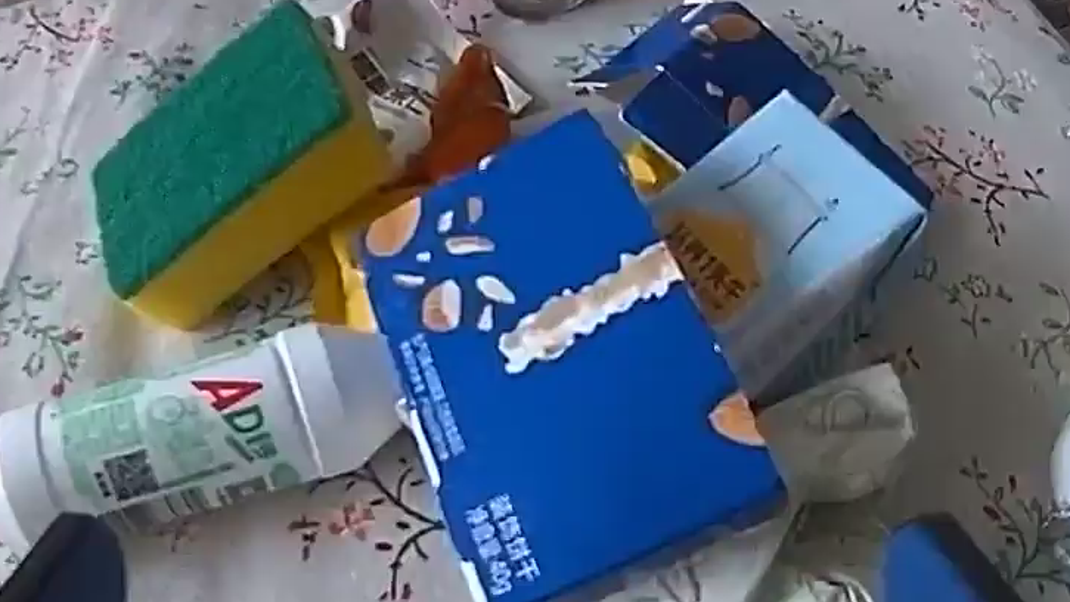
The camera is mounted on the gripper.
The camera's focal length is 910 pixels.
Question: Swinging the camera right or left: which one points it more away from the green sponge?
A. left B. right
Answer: B

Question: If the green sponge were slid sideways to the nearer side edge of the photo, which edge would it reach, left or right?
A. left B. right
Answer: A

